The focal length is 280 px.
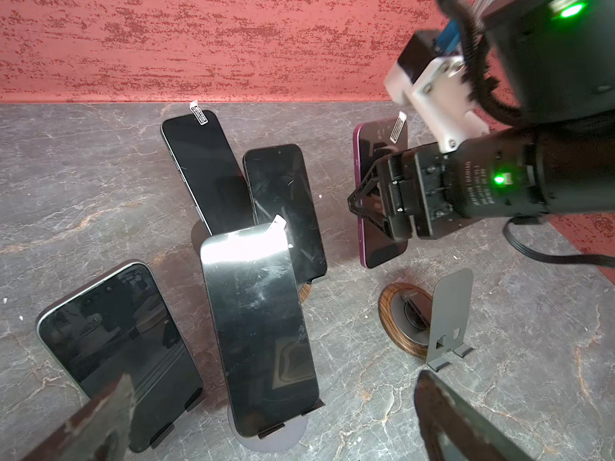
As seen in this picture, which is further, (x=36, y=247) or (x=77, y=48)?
(x=77, y=48)

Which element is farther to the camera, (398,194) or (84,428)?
(398,194)

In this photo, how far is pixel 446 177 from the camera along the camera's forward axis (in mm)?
224

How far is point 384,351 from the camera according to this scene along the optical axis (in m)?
0.35

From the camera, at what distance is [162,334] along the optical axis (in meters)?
0.21

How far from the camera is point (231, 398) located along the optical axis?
0.21 m

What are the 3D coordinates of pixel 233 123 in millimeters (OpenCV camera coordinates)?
(-151, -199, 549)

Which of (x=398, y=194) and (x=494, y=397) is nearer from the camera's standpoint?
(x=398, y=194)

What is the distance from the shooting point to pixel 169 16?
1.516 feet

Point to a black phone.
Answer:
[257,325]

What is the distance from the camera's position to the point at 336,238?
0.44 metres

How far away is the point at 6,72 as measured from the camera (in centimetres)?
41.9

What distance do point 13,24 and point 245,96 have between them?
0.40m

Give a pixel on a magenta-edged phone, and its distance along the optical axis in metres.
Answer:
(370, 143), 0.292 metres

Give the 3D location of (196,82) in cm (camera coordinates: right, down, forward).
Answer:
(-23.3, -28.8, 56.2)

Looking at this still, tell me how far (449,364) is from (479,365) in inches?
1.74

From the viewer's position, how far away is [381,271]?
428 millimetres

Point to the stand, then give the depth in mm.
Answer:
(449, 313), 344 mm

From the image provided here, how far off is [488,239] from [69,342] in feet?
1.95

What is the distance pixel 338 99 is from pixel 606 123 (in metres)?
0.65
